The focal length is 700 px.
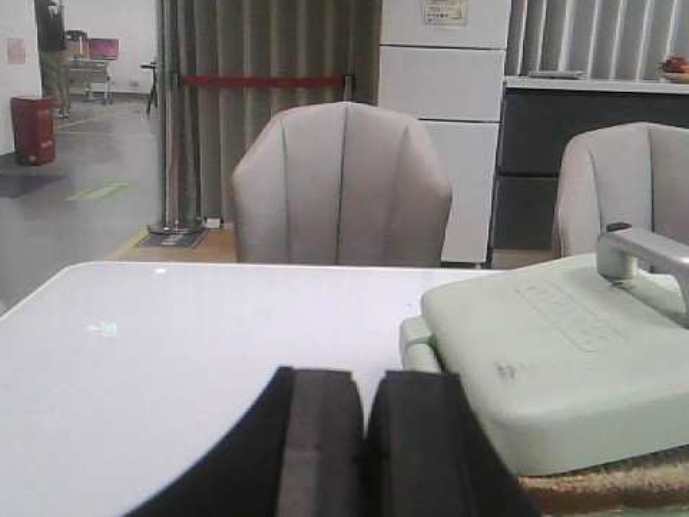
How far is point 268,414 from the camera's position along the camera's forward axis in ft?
0.325

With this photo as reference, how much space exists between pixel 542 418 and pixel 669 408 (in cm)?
6.4

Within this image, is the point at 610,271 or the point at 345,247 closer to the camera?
the point at 610,271

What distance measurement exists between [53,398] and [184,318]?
19.5 cm

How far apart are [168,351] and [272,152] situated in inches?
39.11

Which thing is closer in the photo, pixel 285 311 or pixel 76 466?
pixel 76 466

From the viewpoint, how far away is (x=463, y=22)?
320.4 centimetres

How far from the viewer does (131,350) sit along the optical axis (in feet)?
2.205

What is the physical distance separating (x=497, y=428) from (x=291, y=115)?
4.552 ft

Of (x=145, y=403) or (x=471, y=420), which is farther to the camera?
(x=145, y=403)

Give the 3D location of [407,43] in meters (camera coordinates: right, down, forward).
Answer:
(0.292, -0.994, 3.252)

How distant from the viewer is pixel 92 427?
0.536 meters

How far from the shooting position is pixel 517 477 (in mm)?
342

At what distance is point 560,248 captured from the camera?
1.296 metres

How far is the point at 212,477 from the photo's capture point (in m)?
0.081

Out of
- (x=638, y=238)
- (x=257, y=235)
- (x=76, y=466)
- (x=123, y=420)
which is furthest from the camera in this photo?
(x=257, y=235)

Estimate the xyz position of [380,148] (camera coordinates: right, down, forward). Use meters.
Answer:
(0.084, -0.258, 1.640)

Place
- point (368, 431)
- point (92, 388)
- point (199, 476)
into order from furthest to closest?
point (92, 388), point (368, 431), point (199, 476)

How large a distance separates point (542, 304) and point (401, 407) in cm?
38.8

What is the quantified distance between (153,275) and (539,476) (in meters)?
0.648

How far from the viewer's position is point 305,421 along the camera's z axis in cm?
9.8

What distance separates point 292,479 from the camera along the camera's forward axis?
85 millimetres

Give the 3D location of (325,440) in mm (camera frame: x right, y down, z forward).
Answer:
(-2, 24, 94)
